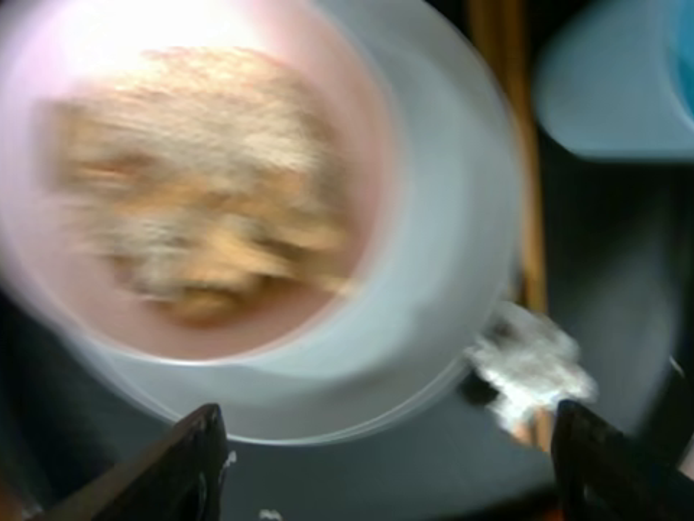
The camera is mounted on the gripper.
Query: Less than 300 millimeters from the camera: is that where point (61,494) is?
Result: yes
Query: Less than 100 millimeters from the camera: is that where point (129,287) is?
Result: no
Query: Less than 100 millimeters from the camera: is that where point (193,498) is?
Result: yes
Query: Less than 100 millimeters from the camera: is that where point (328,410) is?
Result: no
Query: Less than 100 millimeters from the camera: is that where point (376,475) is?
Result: no
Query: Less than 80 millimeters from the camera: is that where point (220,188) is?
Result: no
